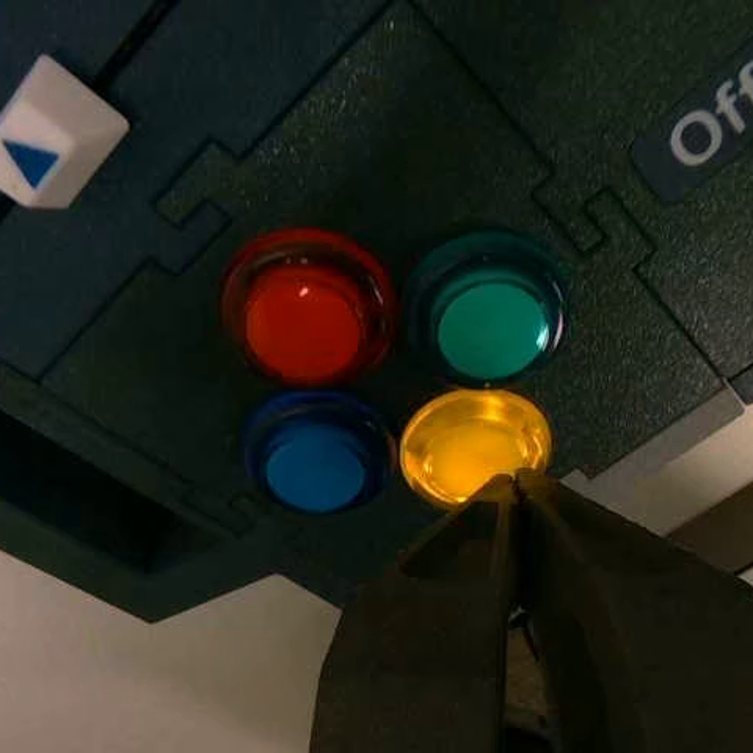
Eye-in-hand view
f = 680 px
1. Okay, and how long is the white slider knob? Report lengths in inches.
Around 0.8 in, longest side.
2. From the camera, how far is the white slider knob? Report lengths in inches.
About 3.7 in from the camera.
